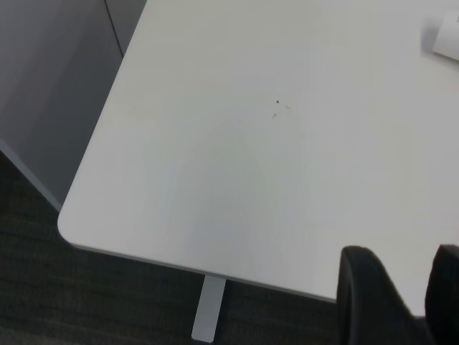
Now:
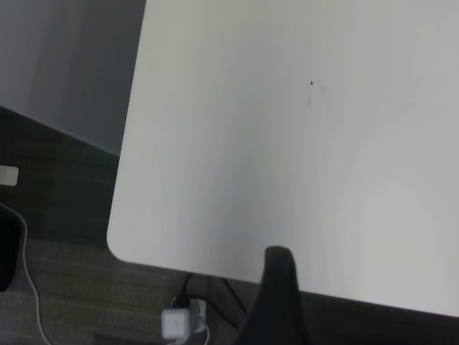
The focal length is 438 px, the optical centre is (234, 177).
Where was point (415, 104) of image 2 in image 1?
[368, 125]
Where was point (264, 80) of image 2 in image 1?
[236, 94]
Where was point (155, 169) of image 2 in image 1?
[122, 158]
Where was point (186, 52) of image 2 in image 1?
[168, 66]
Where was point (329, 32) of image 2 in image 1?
[296, 65]
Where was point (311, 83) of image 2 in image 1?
[277, 101]
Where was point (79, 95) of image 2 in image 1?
[46, 136]
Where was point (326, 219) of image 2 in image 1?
[286, 214]
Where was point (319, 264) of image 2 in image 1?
[276, 256]
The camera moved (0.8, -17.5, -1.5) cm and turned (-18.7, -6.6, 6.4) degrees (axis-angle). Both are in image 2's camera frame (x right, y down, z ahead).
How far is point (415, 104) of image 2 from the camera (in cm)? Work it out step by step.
In image 1: (368, 125)
Lens distortion: small
Without the rotation = (368, 125) rotated by (18.7, 6.6, -6.4) degrees = (427, -59)
Parallax in y = -59 − 104 = -163 px
Pixels from centre = -59 − 177 = -236 px
Depth = (focal length × move down − pixels from centre × move ahead) ÷ parallax = (438 × (-17.5) − (-236) × (-1.5)) ÷ (-163) = (-7665 − 354) ÷ (-163) = -8019 ÷ (-163) = 49.2 cm
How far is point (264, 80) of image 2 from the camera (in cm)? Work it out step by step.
In image 1: (236, 94)
Lens distortion: small
Without the rotation = (236, 94) rotated by (18.7, 6.6, -6.4) degrees = (271, -74)
Parallax in y = -74 − 80 = -154 px
Pixels from centre = -74 − 177 = -251 px
Depth = (focal length × move down − pixels from centre × move ahead) ÷ parallax = (438 × (-17.5) − (-251) × (-1.5)) ÷ (-154) = (-7665 − 376.5) ÷ (-154) = -8041.5 ÷ (-154) = 52.2 cm
